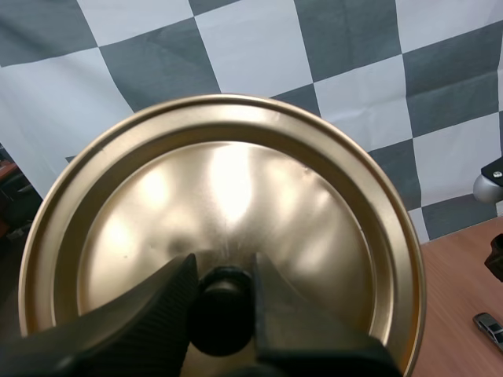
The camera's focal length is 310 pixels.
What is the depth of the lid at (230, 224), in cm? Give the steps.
True size ≈ 17.3 cm
Edges: (42, 205), (417, 243)
Size in the image = √((417 - 42)² + (243 - 205)²) = 377 px
Depth = focal length · true size / size in the image = 310 · 17.3 / 377 = 14.2 cm
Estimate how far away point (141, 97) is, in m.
0.514
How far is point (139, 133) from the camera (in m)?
0.146
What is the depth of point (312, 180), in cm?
14.9
